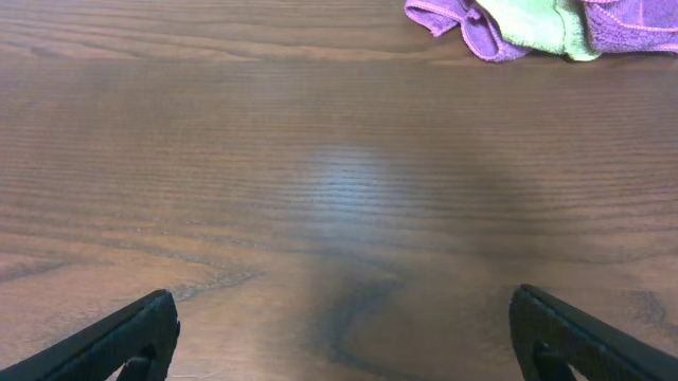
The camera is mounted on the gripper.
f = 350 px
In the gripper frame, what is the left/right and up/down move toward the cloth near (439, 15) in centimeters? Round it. right: 9 cm, then up: 9 cm
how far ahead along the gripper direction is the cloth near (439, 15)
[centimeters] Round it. around 26 cm
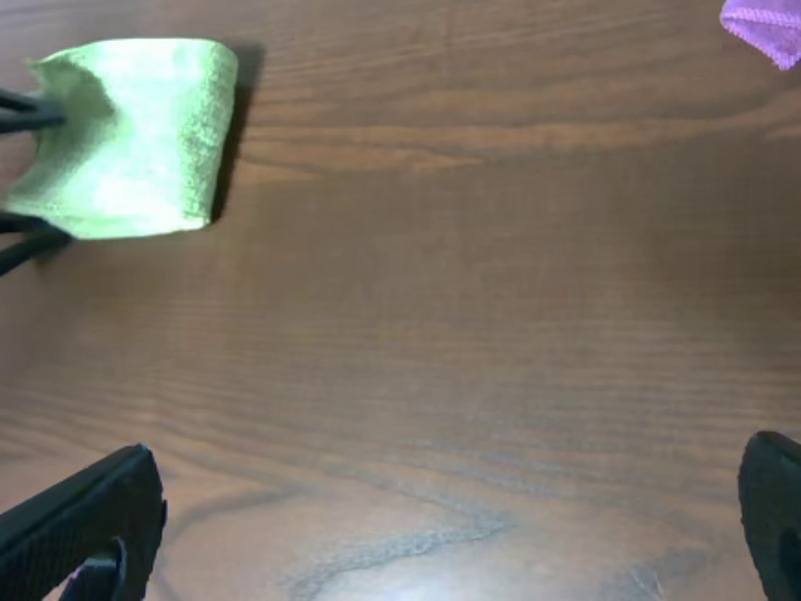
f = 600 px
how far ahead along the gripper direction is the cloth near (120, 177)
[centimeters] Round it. around 29 cm
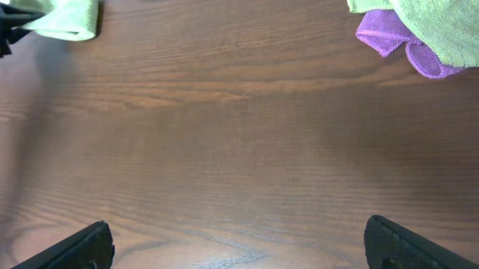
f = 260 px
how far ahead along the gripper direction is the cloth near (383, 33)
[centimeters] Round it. around 23 cm
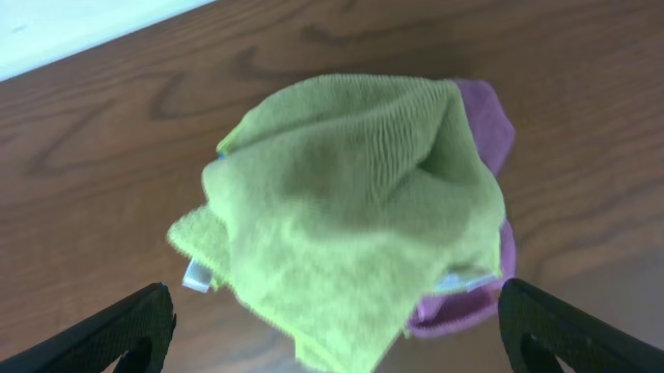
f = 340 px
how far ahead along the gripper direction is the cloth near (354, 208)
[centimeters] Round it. around 7 cm
